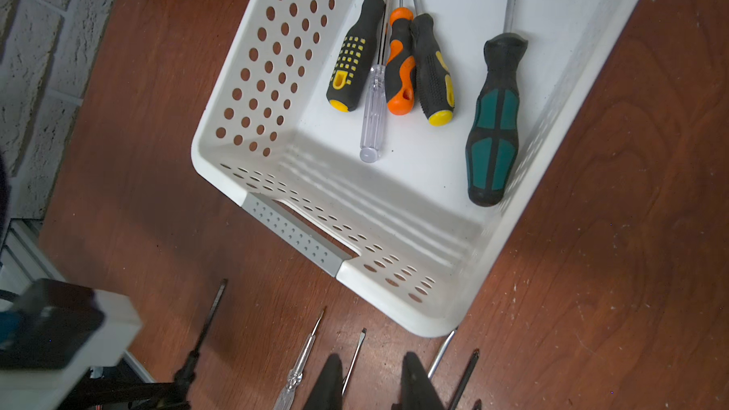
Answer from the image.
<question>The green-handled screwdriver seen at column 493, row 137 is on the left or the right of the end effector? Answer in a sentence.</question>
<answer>Compared with the jaws, the green-handled screwdriver seen at column 493, row 137 is off to the right.</answer>
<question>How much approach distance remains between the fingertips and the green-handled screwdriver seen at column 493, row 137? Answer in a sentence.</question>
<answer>Depth-wise, along the approach, the green-handled screwdriver seen at column 493, row 137 lies in front of the fingers by 110 millimetres.</answer>
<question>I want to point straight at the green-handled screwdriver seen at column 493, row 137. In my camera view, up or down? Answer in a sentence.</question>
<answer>To face the green-handled screwdriver seen at column 493, row 137 head-on, the arm should shift in its camera frame up.</answer>
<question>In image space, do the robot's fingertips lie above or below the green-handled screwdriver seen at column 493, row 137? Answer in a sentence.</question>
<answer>In the camera image, the robot's fingertips are below the green-handled screwdriver seen at column 493, row 137.</answer>
